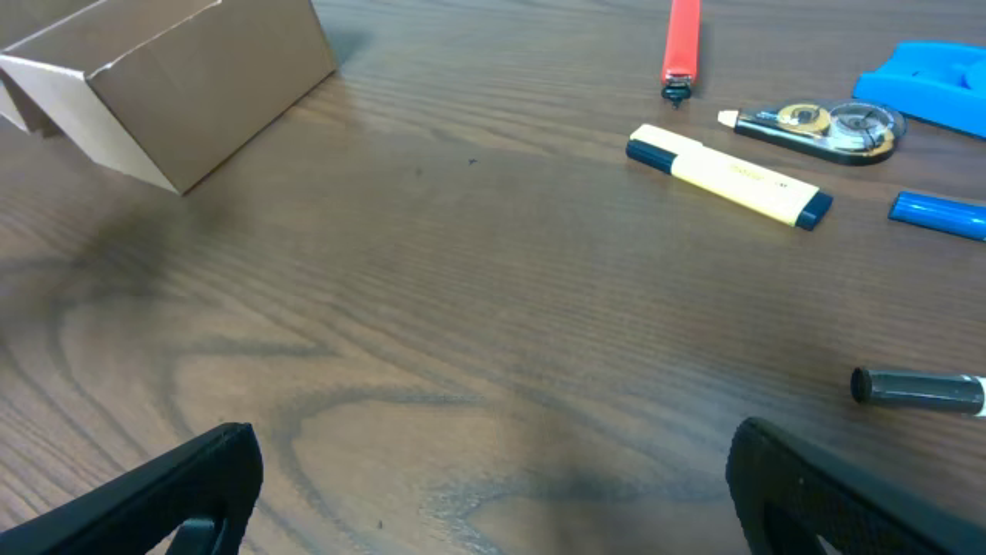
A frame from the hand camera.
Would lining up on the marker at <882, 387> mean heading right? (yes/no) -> Yes.
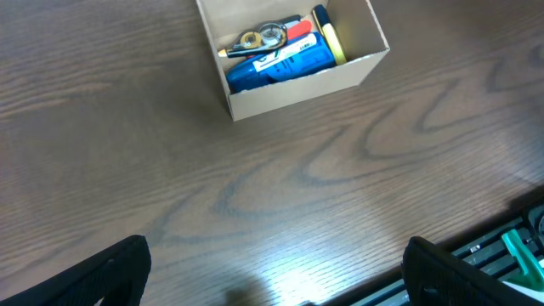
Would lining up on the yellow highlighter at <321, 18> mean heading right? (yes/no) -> Yes.
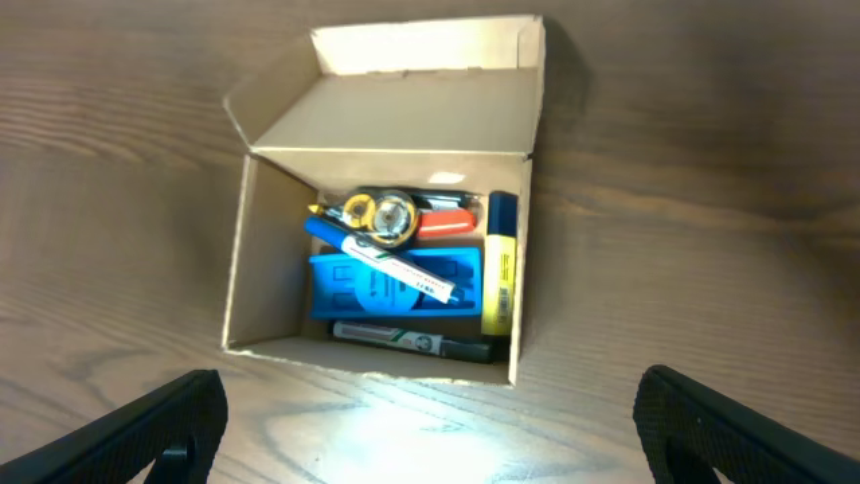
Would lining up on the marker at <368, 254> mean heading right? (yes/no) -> No.
